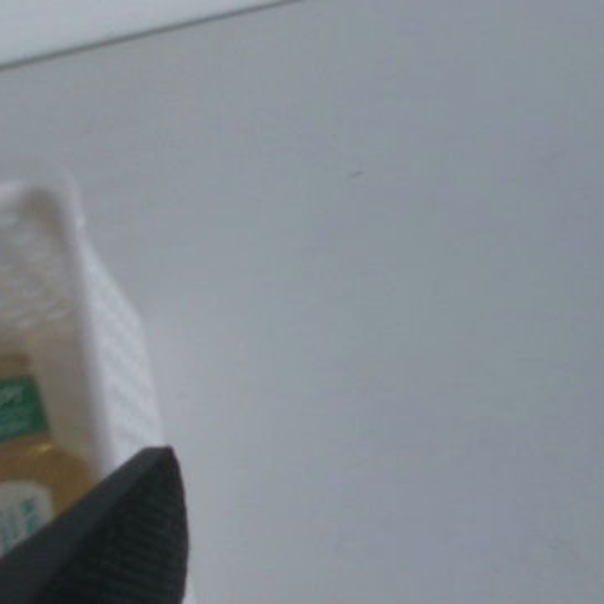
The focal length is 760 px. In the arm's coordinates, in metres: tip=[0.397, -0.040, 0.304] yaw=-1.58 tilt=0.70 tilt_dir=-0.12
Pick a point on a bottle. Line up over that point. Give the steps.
Bottle: pixel (20, 479)
Where the gripper would land: (363, 548)
Offset right in the picture ≈ -0.141 m
Offset up in the picture ≈ 0.029 m
Picture right, in the arm's axes = (cos(yaw), sin(yaw)) = (cos(-1.58), sin(-1.58)) = (-0.009, -1.000)
Picture up, in the arm's axes = (-sin(yaw), cos(yaw)) = (1.000, -0.009)
Move = offset right * picture right + offset up * picture up = -0.141 * (-0.009, -1.000) + 0.029 * (1.000, -0.009) = (0.030, 0.141) m
Target = tip + move = (0.397, -0.040) + (0.030, 0.141) = (0.427, 0.101) m
Length of the move = sqrt(0.030^2 + 0.141^2) = 0.144 m
Lined up before the move (within 0.02 m)? 0.144 >= 0.02, so no
